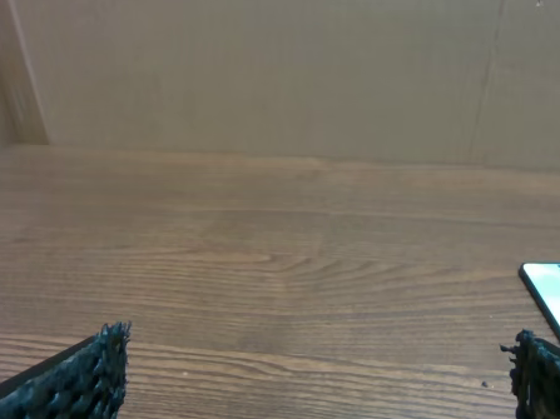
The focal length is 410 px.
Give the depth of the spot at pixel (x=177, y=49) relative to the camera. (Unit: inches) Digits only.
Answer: 23.2
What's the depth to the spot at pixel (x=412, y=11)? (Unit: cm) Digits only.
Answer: 50.7
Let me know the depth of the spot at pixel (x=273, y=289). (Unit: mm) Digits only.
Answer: 368
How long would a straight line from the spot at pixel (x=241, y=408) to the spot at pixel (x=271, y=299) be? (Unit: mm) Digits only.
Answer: 104
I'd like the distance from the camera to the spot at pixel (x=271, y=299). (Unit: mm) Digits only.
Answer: 357
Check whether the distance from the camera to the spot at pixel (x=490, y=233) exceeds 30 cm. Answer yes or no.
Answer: yes
